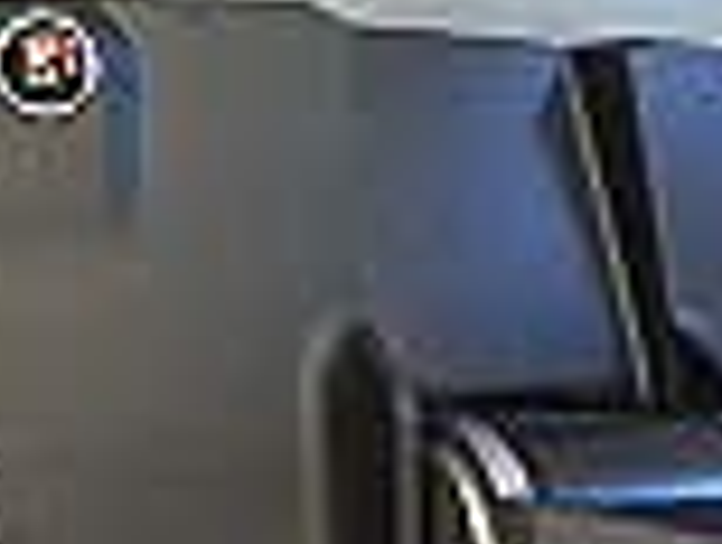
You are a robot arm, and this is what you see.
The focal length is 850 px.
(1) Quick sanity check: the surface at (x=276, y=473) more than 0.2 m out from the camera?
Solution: Yes
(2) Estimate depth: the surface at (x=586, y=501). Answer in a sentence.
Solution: Along the camera's viewing axis, the surface at (x=586, y=501) is 0.383 m out.
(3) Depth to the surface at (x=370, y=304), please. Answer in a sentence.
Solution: The surface at (x=370, y=304) sits 0.463 m from the camera.
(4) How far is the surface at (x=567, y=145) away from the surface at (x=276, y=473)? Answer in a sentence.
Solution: The Euclidean distance from the surface at (x=567, y=145) to the surface at (x=276, y=473) measures 0.304 m.
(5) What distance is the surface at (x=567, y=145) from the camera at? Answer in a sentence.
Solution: The depth at the surface at (x=567, y=145) is 0.587 m.
